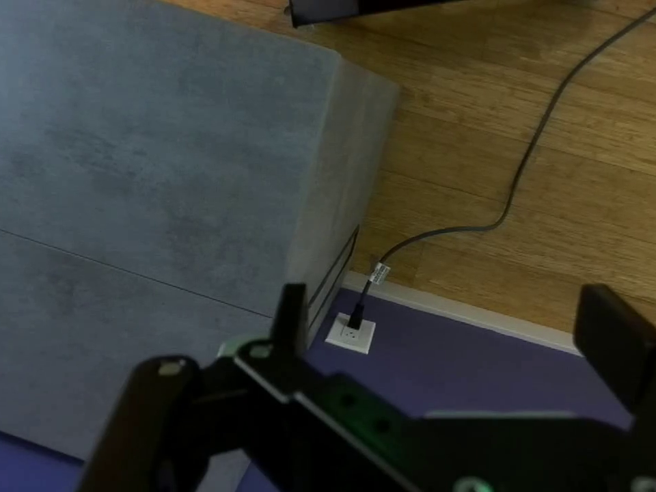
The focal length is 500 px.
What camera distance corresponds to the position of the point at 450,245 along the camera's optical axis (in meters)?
1.159

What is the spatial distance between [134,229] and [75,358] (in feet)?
0.497

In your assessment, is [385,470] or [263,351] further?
[263,351]

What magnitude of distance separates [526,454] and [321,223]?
1.493ft

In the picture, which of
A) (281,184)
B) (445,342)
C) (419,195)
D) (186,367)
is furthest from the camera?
(419,195)

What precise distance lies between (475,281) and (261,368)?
44.29 inches

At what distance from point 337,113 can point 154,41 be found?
152mm

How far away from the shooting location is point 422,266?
46.53 inches

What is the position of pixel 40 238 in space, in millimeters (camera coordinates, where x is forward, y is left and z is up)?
(450, 251, 6)

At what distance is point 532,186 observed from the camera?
3.592 ft

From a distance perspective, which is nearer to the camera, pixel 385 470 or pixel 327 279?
pixel 385 470

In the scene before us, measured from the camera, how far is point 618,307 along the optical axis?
13.5cm

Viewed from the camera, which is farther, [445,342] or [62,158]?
[445,342]

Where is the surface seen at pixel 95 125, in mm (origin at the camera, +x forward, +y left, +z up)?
(408, 184, 96)

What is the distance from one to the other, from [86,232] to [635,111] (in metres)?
1.063

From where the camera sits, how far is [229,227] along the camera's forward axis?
0.414 m

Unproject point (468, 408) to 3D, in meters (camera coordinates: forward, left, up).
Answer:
(0.797, -0.226, -0.262)

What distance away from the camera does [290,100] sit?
0.375 meters

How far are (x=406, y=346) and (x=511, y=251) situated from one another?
0.380 meters

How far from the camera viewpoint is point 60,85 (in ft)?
1.323

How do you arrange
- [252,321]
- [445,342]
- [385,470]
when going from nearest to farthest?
[385,470] < [252,321] < [445,342]

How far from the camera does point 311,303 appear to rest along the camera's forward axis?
2.201 feet

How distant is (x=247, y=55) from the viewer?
14.52 inches
